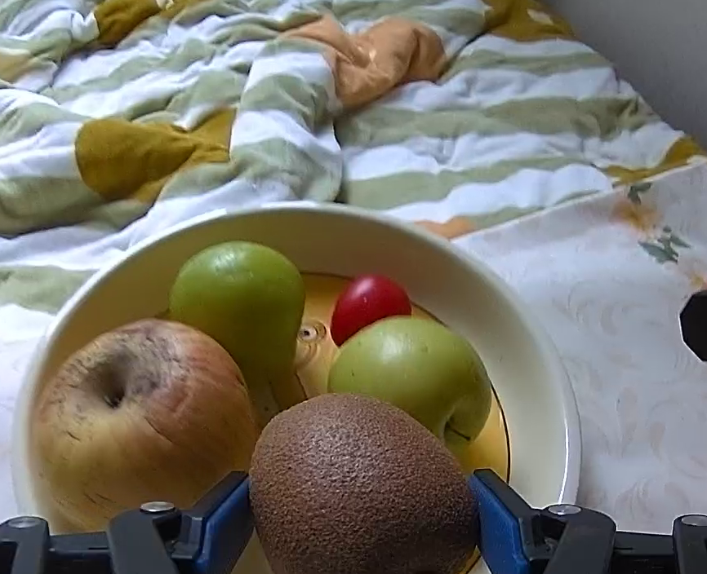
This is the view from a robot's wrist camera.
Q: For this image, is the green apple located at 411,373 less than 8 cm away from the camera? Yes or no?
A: no
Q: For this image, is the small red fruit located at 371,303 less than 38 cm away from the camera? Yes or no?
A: yes
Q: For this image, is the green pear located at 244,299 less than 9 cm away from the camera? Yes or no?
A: no
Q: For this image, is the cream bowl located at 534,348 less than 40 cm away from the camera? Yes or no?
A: yes
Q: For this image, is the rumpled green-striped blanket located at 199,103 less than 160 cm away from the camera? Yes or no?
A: yes
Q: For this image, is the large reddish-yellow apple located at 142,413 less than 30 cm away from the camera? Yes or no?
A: yes
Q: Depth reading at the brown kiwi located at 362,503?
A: 11.4 cm or so.
